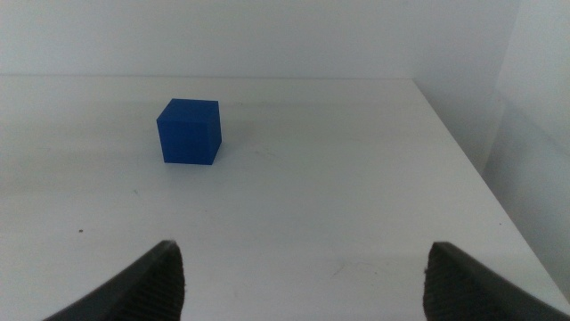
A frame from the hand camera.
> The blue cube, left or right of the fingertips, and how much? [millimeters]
104 mm left or so.
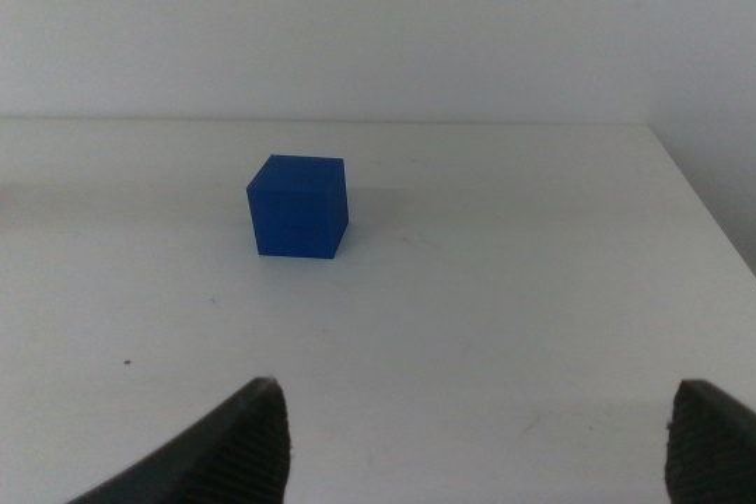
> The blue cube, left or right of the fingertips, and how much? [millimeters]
104 mm left or so.
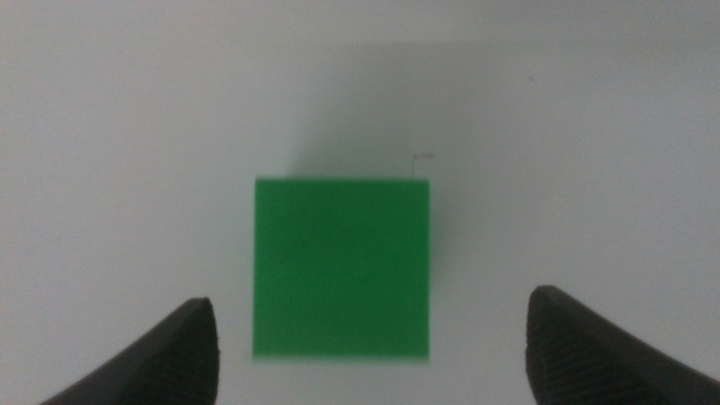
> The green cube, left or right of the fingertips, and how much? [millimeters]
9 mm left or so.
